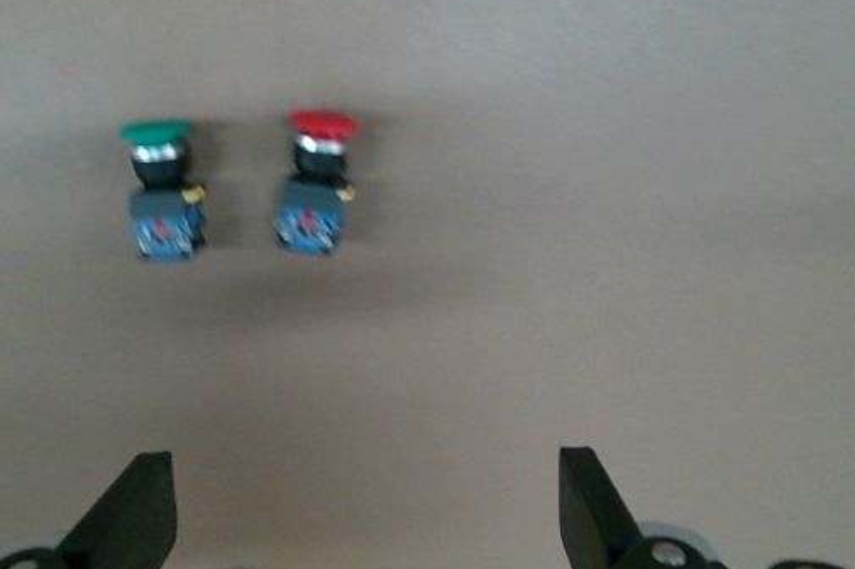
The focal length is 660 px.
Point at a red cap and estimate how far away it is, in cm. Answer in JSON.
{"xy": [325, 126], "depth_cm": 36.8}
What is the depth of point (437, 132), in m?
0.39
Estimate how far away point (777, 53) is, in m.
0.38
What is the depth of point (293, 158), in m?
0.40
